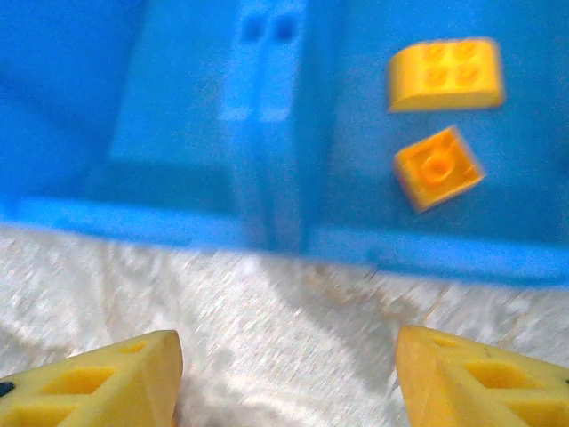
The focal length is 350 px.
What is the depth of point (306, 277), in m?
0.20
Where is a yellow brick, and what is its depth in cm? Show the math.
Position in the image: (453, 75)
Endpoints: (445, 41), (447, 108)
Span in pixels = √((447 − 445)² + (108 − 41)²) = 67 px
Real span ≈ 3.7 cm
Depth = focal length × real span ÷ span in pixels = 350 × 3.7 ÷ 67 = 19.3 cm
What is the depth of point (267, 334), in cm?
19.7
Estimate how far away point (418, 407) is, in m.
0.08
